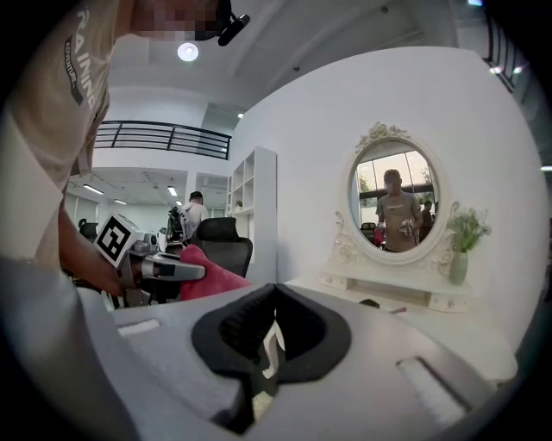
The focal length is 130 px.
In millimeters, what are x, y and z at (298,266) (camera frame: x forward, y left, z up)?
(1058, -177, -397)

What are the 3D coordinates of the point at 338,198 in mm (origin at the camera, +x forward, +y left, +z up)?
(741, -367, 129)

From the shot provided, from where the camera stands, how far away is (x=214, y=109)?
3.17 metres

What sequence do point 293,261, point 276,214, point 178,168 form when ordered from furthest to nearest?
point 178,168, point 276,214, point 293,261

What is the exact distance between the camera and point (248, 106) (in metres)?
3.33

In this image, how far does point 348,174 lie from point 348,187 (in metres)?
0.08

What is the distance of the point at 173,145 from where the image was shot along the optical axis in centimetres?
236.5

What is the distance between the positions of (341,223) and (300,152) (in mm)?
722

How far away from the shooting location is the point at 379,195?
0.60 metres

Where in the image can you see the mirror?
(396, 200)

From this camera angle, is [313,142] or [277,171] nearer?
[313,142]

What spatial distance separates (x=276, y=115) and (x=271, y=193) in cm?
105.8

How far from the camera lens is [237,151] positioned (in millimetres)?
2503

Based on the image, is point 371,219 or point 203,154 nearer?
point 371,219

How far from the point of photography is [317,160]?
2.975ft

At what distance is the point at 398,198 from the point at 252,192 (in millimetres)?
1283

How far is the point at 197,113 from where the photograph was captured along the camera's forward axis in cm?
268.8

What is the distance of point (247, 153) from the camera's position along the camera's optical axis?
208.1 cm
